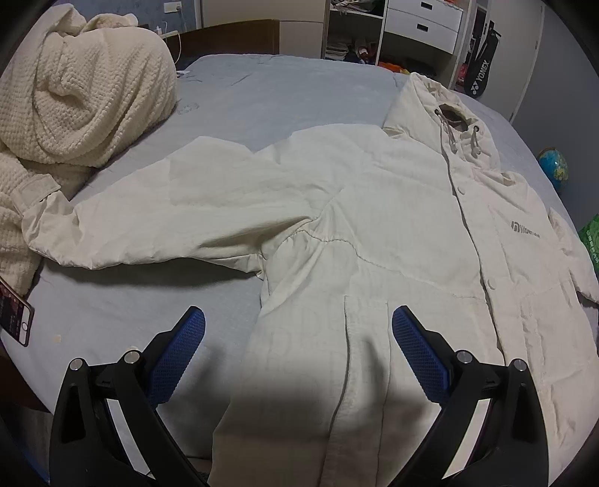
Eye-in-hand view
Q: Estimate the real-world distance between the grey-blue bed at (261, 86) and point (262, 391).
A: 0.681 m
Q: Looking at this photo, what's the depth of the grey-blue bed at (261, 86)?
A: 0.531 m
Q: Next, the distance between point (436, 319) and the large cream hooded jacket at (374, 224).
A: 0.110 m
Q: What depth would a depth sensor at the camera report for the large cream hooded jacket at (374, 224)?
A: 0.221 m
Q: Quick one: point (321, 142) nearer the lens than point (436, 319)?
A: no
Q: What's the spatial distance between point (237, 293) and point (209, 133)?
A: 0.341 m
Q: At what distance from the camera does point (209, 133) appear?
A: 0.383 m
